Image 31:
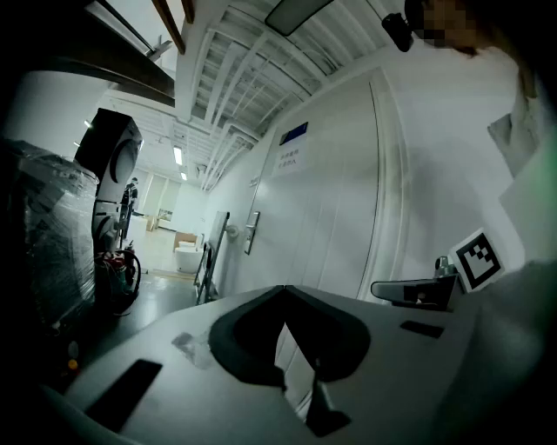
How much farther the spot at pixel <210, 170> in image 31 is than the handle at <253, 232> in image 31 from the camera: 2.54 meters.
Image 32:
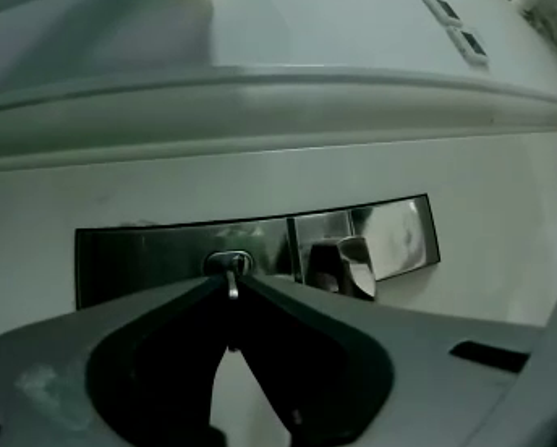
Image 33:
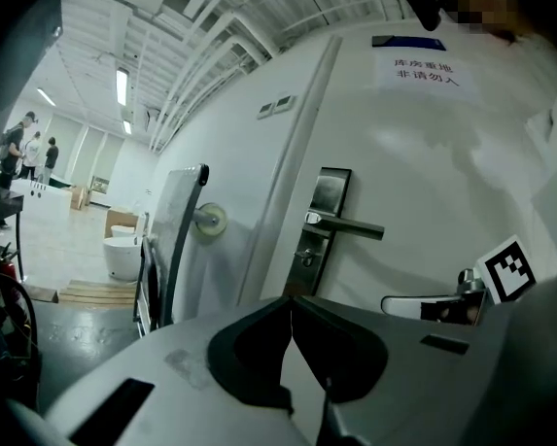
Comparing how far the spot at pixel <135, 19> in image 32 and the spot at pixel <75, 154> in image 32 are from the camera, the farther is the spot at pixel <135, 19> in image 32.
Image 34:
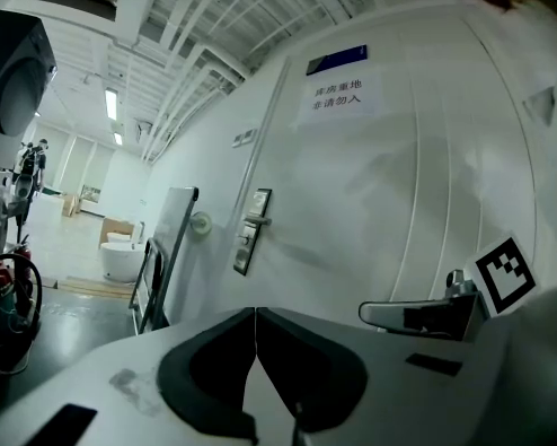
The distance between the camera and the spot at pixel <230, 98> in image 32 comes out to 0.23 meters.
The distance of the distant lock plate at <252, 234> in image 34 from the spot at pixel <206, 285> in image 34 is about 0.43 meters.
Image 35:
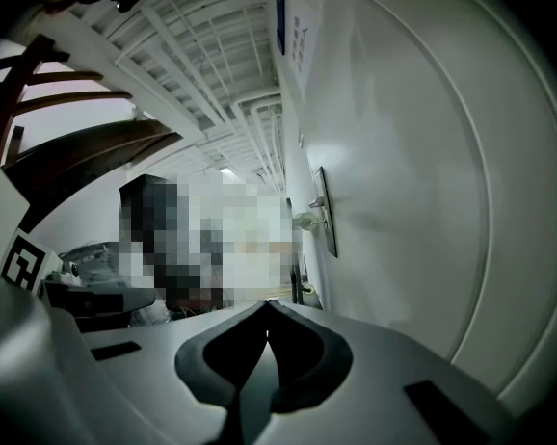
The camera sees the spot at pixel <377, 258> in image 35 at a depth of 0.26 meters.
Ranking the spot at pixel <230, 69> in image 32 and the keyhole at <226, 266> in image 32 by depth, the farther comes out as the spot at pixel <230, 69> in image 32.
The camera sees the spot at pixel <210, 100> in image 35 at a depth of 1.17 meters.
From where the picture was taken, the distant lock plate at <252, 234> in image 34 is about 0.60 meters away.
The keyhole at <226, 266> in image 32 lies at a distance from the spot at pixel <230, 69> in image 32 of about 0.21 meters.
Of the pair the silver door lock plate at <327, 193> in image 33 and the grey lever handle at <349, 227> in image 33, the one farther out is the silver door lock plate.
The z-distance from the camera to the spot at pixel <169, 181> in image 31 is 4.84 meters.
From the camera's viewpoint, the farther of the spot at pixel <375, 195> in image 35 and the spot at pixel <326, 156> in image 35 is the spot at pixel <326, 156> in image 35.
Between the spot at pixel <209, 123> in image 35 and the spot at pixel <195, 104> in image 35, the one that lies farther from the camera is the spot at pixel <209, 123> in image 35.
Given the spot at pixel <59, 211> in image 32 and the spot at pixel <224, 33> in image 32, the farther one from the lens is the spot at pixel <224, 33> in image 32.
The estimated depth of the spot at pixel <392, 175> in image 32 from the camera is 0.23 meters.
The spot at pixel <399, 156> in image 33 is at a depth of 0.23 meters.
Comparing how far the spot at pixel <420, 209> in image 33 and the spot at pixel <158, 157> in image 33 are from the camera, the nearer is the spot at pixel <420, 209> in image 33.
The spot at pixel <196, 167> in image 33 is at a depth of 0.44 meters.
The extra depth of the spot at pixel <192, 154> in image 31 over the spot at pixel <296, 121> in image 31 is 2.08 meters.
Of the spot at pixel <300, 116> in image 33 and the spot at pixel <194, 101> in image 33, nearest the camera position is the spot at pixel <300, 116> in image 33.
